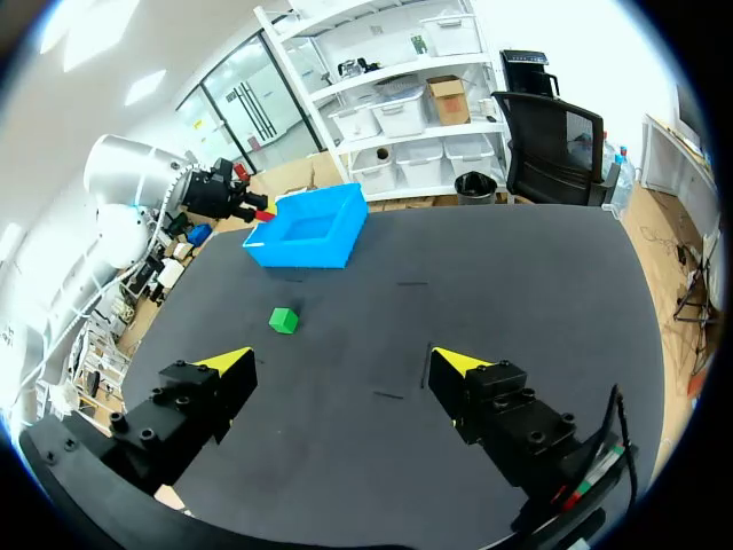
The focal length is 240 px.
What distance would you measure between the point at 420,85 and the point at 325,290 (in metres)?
1.464

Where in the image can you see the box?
(308, 235)

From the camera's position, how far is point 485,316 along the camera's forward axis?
26.5cm

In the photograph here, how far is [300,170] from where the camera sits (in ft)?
9.849

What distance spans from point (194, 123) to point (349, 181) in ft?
13.497

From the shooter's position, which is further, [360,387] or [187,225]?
[187,225]

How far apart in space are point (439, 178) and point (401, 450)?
150.7 cm

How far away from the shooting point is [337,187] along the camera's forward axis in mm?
479

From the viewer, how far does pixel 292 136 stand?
11.008 feet

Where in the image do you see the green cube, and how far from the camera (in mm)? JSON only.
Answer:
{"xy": [284, 321], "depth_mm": 348}

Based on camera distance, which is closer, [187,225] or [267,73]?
[267,73]

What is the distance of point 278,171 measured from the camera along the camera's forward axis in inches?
131.55

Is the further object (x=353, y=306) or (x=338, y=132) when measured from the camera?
(x=338, y=132)

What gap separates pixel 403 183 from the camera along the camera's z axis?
157.4cm

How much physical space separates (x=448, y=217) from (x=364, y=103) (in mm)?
1233

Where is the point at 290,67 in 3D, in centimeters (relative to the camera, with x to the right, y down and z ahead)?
(-38.1, -123.2, 107.4)

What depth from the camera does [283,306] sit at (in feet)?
1.350

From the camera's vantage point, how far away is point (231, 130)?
3.389 m

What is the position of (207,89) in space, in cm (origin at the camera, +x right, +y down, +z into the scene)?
(-250.1, -307.7, 277.8)
